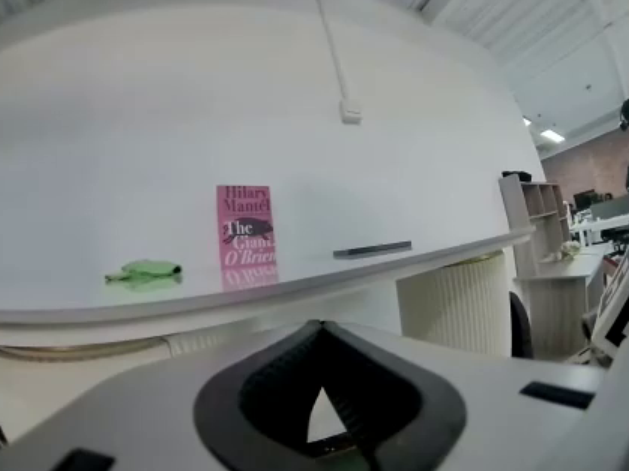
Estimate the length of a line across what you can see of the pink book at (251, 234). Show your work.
Actual size: about 15.8 cm
Opposite edges: (218, 237), (274, 233)
Size in pixels = sqrt((274 - 218)^2 + (237 - 233)^2) = 56 px
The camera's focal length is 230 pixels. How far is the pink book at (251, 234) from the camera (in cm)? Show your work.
Distance from the camera = focal length * actual size / size in pixels = 230 * 15.8 / 56 = 64.9 cm
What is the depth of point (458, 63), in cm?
137.3
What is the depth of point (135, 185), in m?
0.613
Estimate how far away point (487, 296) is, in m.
0.389
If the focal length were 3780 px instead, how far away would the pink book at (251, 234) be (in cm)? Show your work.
Distance from the camera = focal length * actual size / size in pixels = 3780 * 15.8 / 56 = 1066.5 cm
